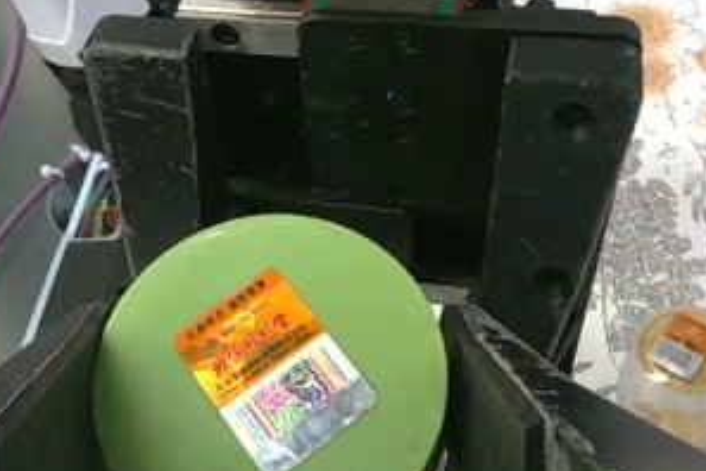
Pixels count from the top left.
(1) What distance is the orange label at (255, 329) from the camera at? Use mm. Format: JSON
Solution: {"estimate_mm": 130}
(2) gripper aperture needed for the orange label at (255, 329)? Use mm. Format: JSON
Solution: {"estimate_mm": 12}
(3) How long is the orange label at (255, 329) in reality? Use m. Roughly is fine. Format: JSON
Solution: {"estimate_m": 0.02}
